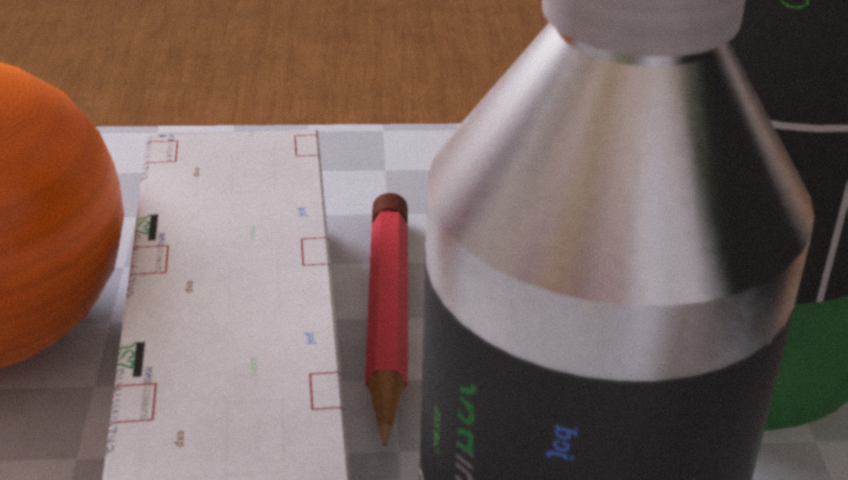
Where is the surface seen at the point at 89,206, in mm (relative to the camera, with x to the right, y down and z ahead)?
(-80, -8, 295)

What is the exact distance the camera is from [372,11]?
2.042m

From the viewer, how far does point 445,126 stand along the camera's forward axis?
0.426 m

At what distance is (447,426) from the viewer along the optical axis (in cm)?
21.6

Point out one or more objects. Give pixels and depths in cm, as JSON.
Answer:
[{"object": "pencil", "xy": [387, 310], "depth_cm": 32.6}]

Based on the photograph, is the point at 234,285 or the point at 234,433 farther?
the point at 234,285

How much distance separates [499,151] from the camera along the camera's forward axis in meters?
0.190

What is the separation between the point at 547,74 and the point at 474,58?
174.4 centimetres

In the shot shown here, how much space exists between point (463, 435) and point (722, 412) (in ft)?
0.143

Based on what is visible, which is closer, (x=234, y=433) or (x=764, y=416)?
(x=764, y=416)

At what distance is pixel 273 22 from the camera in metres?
2.001

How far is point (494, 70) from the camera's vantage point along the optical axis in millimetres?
1878

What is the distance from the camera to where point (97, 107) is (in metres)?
1.761

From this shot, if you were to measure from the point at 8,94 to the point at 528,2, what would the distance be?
1851mm

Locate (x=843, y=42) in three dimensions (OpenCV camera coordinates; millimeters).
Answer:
(83, -39, 245)

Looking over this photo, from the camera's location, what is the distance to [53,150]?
289mm

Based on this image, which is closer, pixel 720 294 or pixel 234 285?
pixel 720 294

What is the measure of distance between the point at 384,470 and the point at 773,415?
9.7cm
